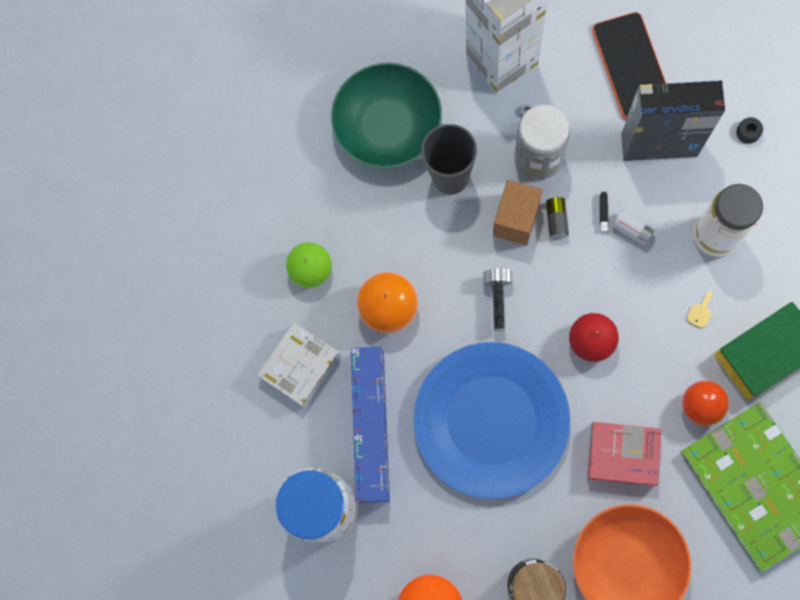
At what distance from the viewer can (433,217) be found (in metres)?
1.47

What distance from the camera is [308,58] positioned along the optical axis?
5.012ft

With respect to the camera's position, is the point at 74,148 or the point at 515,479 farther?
the point at 74,148

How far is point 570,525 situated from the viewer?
4.501ft

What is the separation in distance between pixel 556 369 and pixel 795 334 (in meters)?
0.30

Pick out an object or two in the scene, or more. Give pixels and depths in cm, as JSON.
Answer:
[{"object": "gear", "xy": [751, 125], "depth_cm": 145.5}, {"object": "battery", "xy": [557, 218], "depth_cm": 142.9}]

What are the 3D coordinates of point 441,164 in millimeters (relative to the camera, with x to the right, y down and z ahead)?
(56, -184, 1478)

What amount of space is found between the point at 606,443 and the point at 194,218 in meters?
0.62

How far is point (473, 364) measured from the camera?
4.630 ft

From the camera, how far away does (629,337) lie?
4.648 ft

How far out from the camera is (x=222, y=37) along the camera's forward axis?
1.54 metres

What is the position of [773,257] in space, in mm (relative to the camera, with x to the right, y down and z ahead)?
(488, -56, 1426)

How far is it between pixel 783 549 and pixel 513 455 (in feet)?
1.13

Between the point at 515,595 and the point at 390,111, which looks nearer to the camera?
the point at 515,595

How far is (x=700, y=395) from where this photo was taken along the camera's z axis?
1.34 meters

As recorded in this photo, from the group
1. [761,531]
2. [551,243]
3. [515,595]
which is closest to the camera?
[515,595]

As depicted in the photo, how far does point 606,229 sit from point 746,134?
22.5 cm

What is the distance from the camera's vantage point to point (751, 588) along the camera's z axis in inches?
52.84
